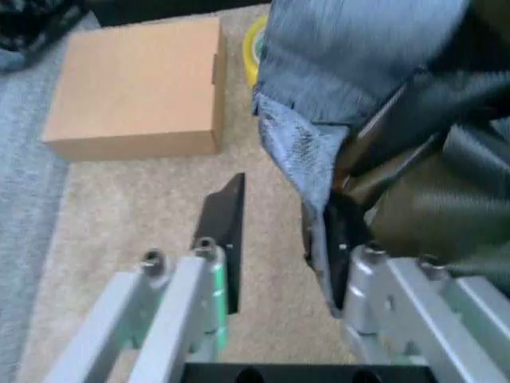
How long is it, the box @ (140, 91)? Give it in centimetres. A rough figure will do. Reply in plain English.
The longest visible dimension of the box @ (140, 91) is 30 centimetres.
